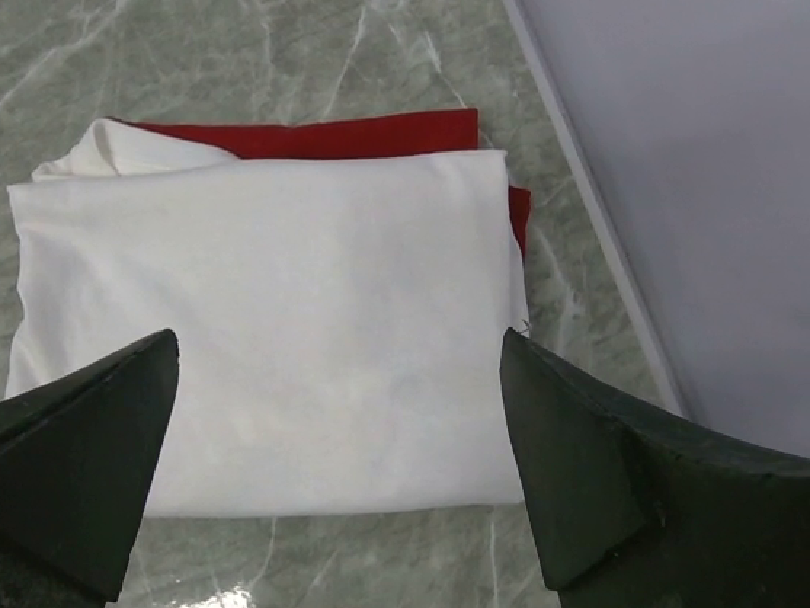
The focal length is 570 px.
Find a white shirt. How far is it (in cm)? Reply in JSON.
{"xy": [271, 323], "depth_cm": 28.7}
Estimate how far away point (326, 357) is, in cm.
28.1
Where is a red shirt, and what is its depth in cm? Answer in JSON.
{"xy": [359, 137], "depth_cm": 35.4}
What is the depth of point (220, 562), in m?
0.318
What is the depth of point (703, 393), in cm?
33.3
